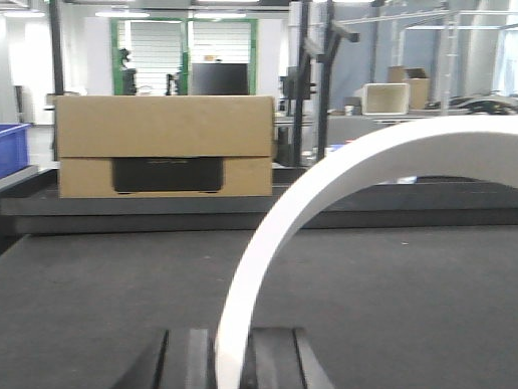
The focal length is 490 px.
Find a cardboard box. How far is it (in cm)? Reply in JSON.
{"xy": [125, 146], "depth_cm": 101.4}
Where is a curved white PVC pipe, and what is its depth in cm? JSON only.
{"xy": [507, 151], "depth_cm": 15.0}
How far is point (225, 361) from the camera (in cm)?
9.3
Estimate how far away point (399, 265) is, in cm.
85.6
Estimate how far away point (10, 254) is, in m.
0.931
